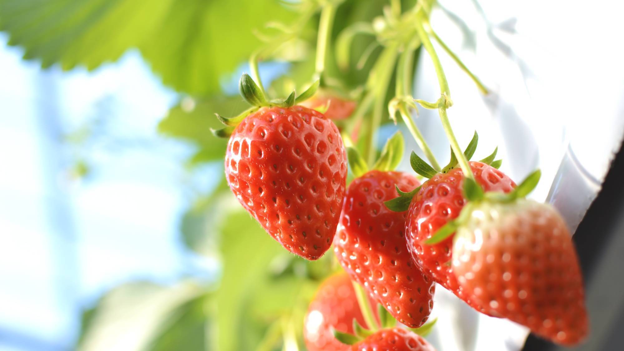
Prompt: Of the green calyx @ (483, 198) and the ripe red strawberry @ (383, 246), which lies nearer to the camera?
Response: The green calyx.

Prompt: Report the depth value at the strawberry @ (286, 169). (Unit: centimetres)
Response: About 21.6 centimetres.

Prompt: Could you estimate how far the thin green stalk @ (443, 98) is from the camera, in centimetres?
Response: About 20.9 centimetres.

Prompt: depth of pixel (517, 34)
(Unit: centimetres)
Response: About 23.6 centimetres.

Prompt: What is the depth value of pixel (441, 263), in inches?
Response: About 7.8 inches.

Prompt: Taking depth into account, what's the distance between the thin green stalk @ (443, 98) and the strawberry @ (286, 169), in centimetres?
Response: About 4.5 centimetres.

